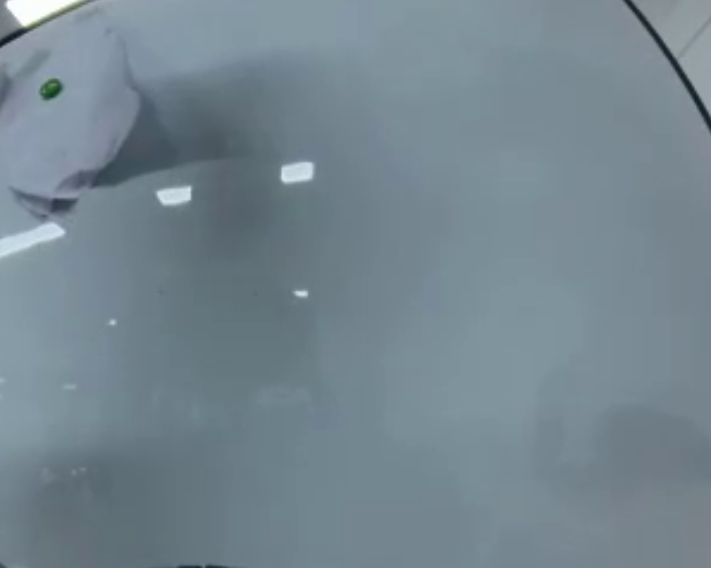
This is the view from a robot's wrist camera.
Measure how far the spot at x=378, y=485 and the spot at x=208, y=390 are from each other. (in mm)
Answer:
Estimated: 152mm.
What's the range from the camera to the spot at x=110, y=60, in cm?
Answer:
Roughly 32.1cm from the viewpoint.
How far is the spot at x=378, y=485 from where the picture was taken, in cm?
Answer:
I'd say 25.5cm.
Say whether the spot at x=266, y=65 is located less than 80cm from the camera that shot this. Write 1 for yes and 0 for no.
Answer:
1
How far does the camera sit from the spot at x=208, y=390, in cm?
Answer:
Somewhere near 25.8cm.
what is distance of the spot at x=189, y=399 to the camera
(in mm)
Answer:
253mm or so.
